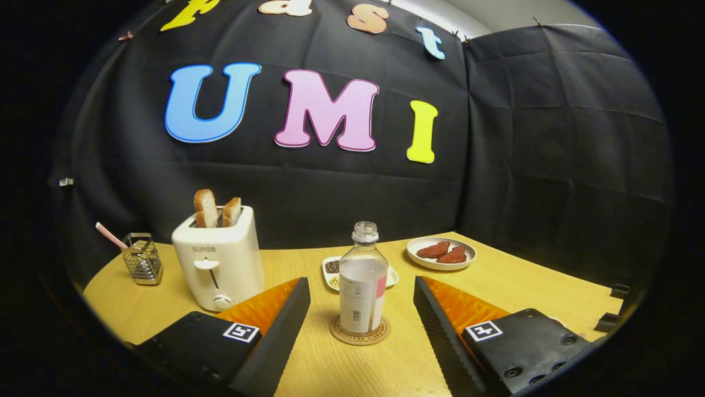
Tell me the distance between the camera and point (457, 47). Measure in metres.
Approx. 0.924 m
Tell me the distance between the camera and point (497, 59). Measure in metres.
Approx. 0.785 m
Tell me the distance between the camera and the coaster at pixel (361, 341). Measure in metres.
Approx. 0.225 m
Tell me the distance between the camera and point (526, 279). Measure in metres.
Approx. 0.353 m
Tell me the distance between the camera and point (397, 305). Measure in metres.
Approx. 0.322 m
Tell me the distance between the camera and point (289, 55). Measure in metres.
Approx. 0.542 m
